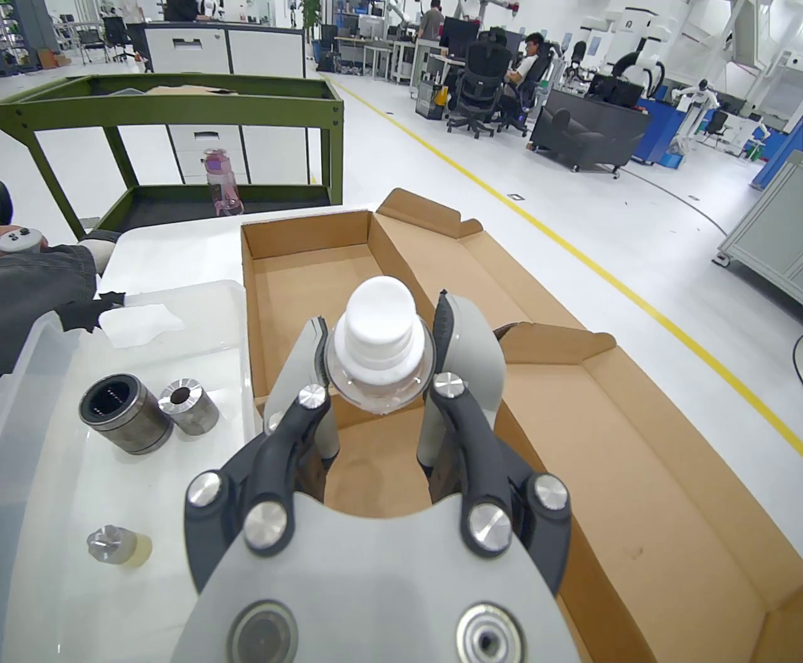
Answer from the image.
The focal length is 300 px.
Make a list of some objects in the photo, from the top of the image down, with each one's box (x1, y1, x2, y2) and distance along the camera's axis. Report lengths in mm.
1. black computer monitor: [343, 14, 359, 36], 5136 mm
2. black office chair: [103, 16, 136, 62], 3560 mm
3. black computer monitor: [440, 17, 479, 58], 3742 mm
4. black computer monitor: [506, 31, 524, 62], 3324 mm
5. black office chair: [447, 41, 512, 139], 3484 mm
6. black office chair: [497, 47, 554, 137], 3873 mm
7. green metal cart: [0, 73, 343, 239], 525 mm
8. pink water bottle: [204, 148, 243, 216], 807 mm
9. brown cardboard box: [243, 190, 803, 662], 228 mm
10. metal cylinder: [79, 374, 173, 455], 281 mm
11. metal cylinder: [159, 378, 220, 436], 293 mm

